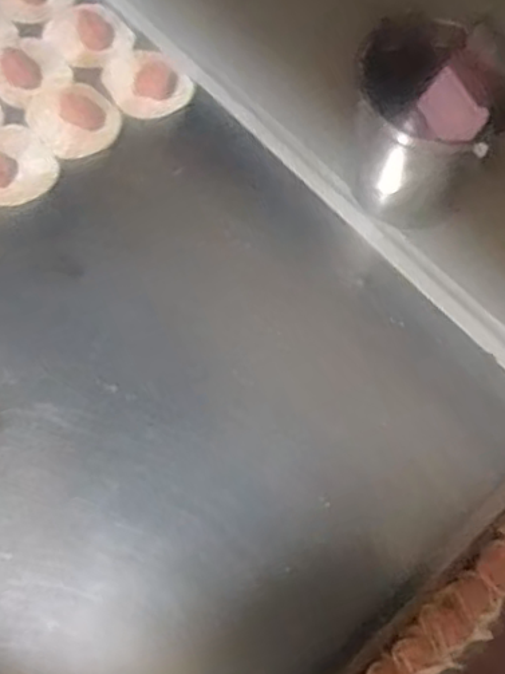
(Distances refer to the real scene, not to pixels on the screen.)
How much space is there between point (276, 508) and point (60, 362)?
0.670 ft

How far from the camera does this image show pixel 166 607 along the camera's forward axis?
569mm

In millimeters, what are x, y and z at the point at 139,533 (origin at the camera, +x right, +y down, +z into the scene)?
(-81, 142, 590)

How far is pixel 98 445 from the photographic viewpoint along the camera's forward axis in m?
0.62

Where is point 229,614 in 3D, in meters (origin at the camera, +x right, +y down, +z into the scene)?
(-0.016, 0.193, 0.566)

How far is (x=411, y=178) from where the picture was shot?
70.0 cm

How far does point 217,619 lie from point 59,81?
508 millimetres

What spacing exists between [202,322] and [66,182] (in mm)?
179

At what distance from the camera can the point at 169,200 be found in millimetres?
712

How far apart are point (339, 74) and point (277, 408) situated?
47.4cm

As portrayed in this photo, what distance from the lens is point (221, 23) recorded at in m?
0.93

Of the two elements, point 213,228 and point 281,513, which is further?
point 213,228

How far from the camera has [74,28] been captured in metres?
0.80

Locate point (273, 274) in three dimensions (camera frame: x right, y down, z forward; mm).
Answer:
(18, -53, 687)

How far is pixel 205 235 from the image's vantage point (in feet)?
2.30

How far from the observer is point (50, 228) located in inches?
27.29

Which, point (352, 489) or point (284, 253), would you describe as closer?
point (352, 489)

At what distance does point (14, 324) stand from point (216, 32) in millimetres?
468

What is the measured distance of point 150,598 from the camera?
571 mm

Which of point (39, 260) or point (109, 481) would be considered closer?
point (109, 481)

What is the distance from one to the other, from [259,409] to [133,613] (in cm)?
17.7
